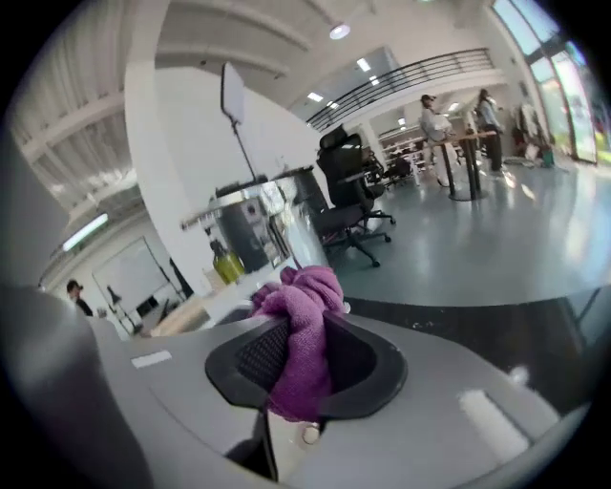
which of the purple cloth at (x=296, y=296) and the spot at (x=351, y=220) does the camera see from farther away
It would be the spot at (x=351, y=220).

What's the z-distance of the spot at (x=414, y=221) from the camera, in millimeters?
The camera is 1397 millimeters from the spot at (x=414, y=221).

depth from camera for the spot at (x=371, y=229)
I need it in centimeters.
Its depth is about 164.8 centimeters.

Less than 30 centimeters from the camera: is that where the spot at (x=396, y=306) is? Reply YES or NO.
YES.

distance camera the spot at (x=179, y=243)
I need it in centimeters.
The depth is 65.7 centimeters.

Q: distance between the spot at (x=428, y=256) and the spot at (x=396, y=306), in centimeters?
Close to 106.2 centimeters.

